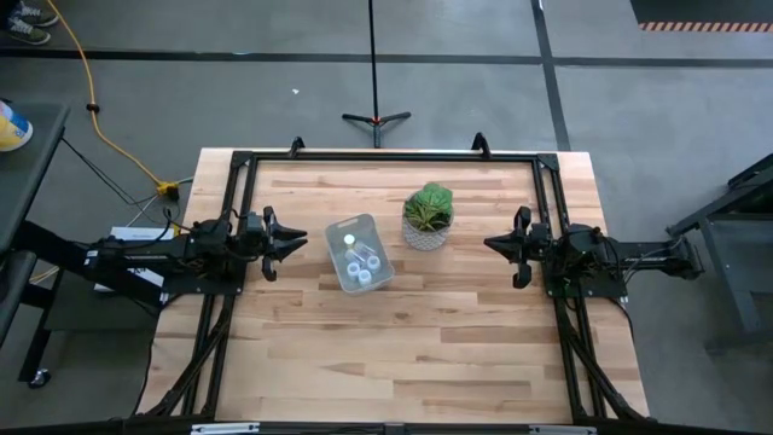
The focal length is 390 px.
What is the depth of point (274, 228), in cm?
89.9
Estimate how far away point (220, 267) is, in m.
0.92
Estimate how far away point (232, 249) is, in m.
0.86
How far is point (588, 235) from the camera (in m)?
0.79
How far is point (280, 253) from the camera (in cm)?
88.5
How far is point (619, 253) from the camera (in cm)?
85.3
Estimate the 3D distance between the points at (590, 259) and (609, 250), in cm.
6.5
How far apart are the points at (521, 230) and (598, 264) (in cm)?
17.4
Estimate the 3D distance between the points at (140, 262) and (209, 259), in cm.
16.1
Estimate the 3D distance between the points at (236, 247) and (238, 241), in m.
0.01
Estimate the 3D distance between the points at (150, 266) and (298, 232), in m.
0.37
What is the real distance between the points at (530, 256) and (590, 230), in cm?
13.5
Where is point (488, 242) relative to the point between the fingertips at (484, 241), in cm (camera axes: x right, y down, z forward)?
0.6, 0.2, -0.9
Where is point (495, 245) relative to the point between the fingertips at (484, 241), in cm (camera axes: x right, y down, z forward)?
2.2, 1.0, -1.3
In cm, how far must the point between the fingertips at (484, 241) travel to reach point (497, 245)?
3.0
